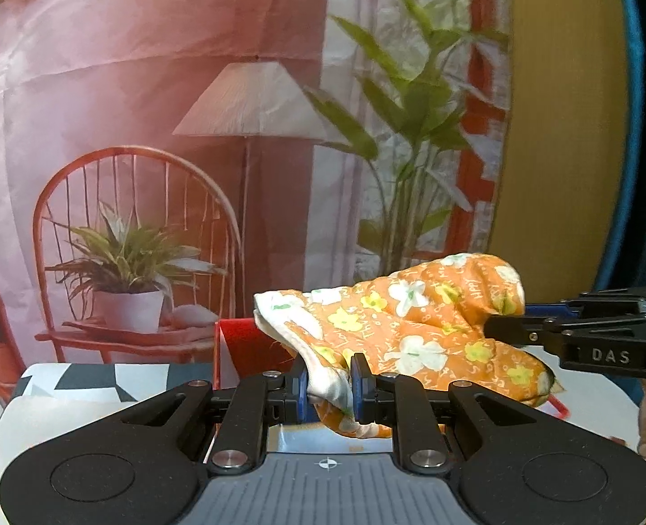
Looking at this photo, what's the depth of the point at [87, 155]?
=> 16.4 inches.
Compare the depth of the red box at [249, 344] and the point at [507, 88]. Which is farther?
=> The point at [507, 88].
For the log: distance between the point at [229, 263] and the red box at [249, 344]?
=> 8.7 inches.
